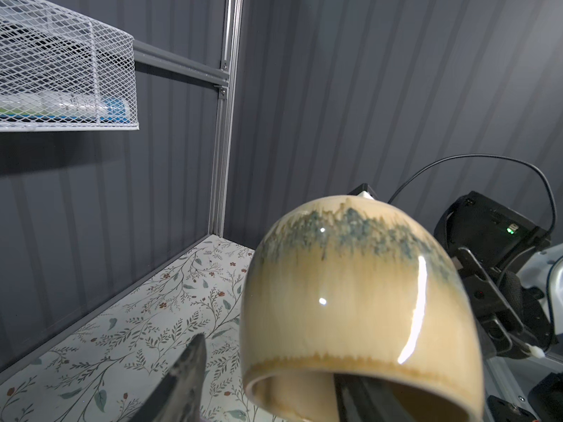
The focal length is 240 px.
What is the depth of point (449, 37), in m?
0.482
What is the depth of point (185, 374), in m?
0.072
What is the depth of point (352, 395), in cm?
7.3
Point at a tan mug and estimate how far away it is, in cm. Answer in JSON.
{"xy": [357, 300], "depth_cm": 7.6}
